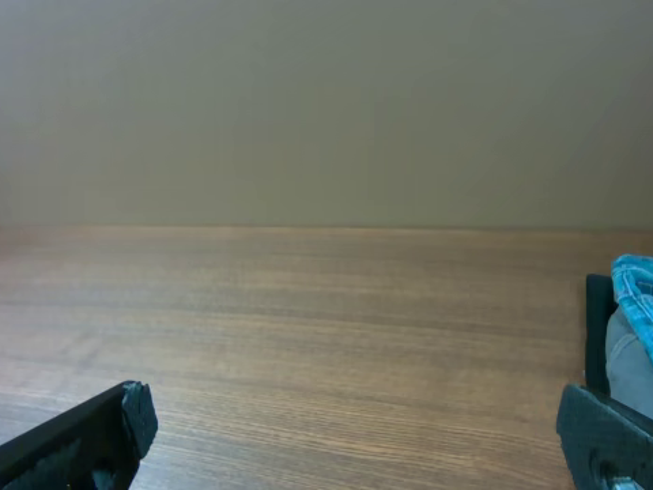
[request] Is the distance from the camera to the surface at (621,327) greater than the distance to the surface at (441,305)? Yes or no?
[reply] No
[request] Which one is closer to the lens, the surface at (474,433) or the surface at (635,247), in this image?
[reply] The surface at (474,433)
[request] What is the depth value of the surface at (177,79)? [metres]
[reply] 0.625 m
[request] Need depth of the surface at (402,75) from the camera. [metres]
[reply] 0.536 m
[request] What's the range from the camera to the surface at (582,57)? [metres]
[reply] 0.470 m
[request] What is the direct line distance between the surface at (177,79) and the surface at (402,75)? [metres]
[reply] 0.312 m
